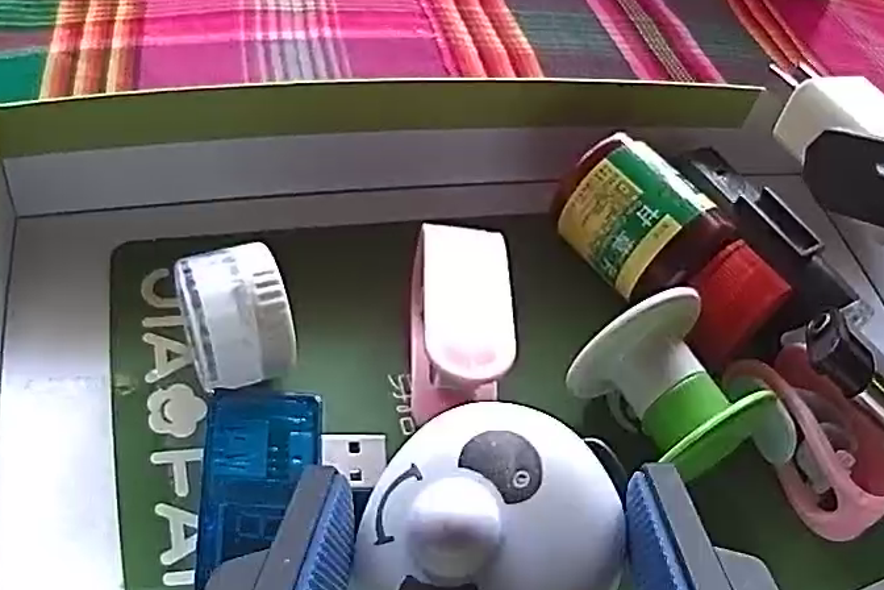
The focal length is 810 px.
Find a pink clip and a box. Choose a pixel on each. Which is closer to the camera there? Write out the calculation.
Pink clip: pixel (459, 265), depth ≈ 16.5 cm
Box: pixel (58, 437), depth ≈ 14.2 cm
Comparison: 14.2 < 16.5
Answer: box
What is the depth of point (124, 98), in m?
0.161
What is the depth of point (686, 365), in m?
0.158
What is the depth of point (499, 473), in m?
0.113
